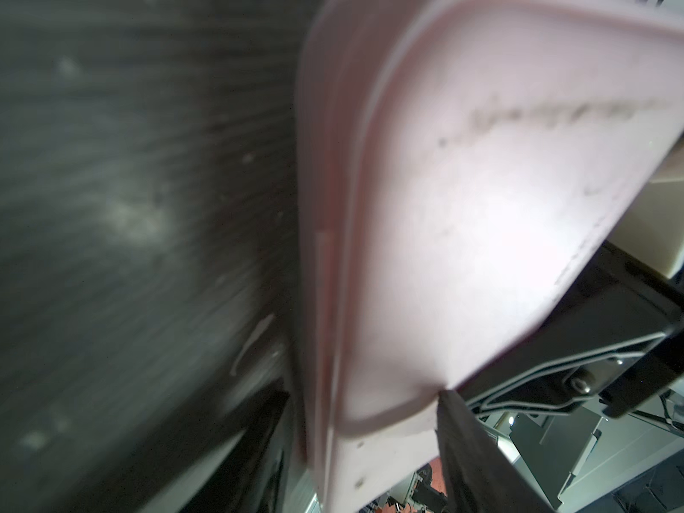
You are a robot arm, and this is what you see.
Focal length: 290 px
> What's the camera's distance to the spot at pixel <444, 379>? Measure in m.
0.089 m
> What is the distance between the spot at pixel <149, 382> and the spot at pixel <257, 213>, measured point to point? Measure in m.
0.032 m
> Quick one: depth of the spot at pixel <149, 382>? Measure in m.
0.050 m
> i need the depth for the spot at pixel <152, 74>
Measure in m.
0.034 m
